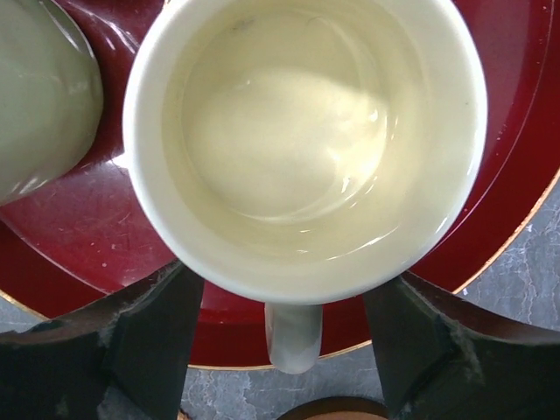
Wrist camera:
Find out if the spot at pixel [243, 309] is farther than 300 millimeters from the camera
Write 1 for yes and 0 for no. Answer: 0
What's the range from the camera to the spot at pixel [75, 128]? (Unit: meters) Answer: Around 0.137 meters
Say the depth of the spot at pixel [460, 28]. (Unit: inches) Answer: Around 3.4 inches
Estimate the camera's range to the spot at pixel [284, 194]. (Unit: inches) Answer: Around 5.4 inches
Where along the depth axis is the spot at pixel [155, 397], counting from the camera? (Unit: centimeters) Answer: Around 9.4 centimeters
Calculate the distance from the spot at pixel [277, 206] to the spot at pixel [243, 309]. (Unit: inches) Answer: Around 3.3 inches
